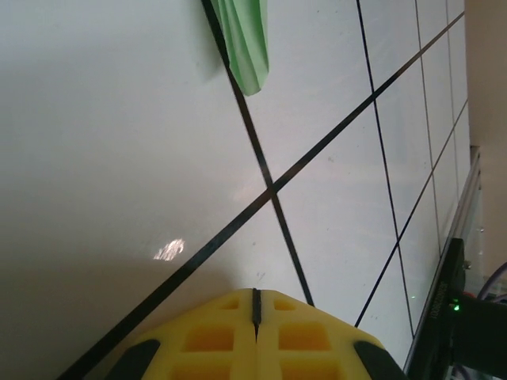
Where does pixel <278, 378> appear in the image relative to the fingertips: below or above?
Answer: below
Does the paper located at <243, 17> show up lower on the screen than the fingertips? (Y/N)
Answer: N
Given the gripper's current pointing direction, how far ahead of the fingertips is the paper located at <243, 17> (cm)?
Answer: about 2.1 centimeters
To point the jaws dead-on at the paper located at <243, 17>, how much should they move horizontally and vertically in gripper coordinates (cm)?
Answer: left 0.4 centimeters / up 7.7 centimeters
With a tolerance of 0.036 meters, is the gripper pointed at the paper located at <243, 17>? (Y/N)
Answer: N
